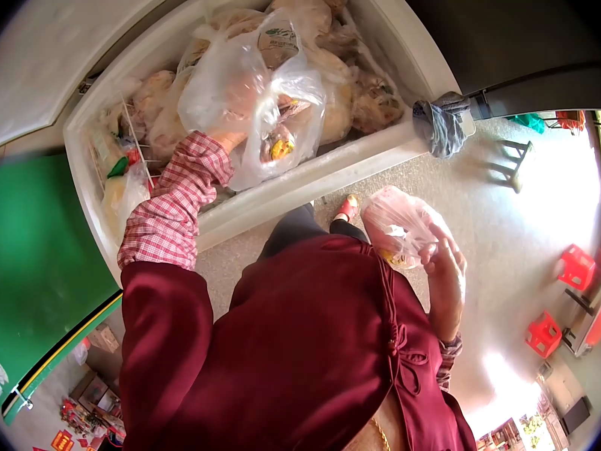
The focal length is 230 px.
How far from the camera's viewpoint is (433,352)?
215 mm

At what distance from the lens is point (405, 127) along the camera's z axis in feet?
1.414

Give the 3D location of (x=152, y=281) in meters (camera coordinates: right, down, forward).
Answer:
(-0.169, 0.063, 0.221)

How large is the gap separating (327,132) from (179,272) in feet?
1.337

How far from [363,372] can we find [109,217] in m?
0.782

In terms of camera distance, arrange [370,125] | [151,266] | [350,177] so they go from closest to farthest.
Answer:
[151,266]
[350,177]
[370,125]

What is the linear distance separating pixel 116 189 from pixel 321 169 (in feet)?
1.762

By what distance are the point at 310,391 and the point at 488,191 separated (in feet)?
5.046

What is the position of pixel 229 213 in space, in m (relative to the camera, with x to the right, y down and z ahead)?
(-0.153, -0.026, 0.484)

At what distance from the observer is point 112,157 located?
1.517ft

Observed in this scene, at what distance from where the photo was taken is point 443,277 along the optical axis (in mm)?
290

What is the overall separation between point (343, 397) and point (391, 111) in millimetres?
629

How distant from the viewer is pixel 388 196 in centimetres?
43.5

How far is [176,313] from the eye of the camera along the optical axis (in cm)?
20.3

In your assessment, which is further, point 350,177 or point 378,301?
point 350,177

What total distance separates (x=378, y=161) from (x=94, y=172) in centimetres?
80.7

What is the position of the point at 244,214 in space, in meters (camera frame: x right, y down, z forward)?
(-0.116, -0.023, 0.475)

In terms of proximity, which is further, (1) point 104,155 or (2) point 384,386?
(1) point 104,155

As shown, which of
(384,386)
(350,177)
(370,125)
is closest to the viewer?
(384,386)

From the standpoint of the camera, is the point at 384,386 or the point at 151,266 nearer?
the point at 384,386

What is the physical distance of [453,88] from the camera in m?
0.363

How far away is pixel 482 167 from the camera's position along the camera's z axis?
1.049 m

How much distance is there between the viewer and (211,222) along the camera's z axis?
493mm
